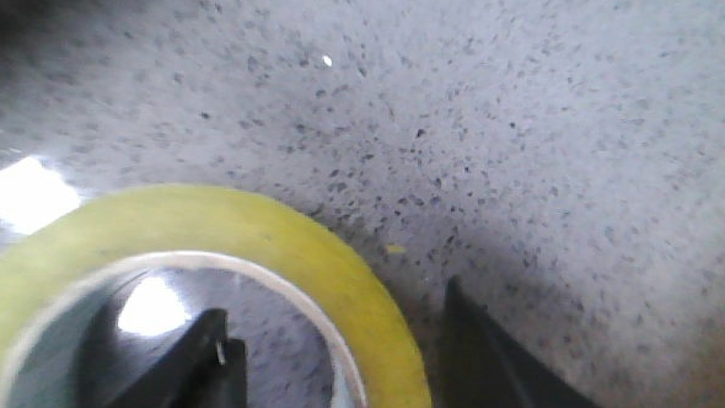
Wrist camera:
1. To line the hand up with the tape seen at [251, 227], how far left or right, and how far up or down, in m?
You'd go 0.020 metres left and 0.014 metres up.
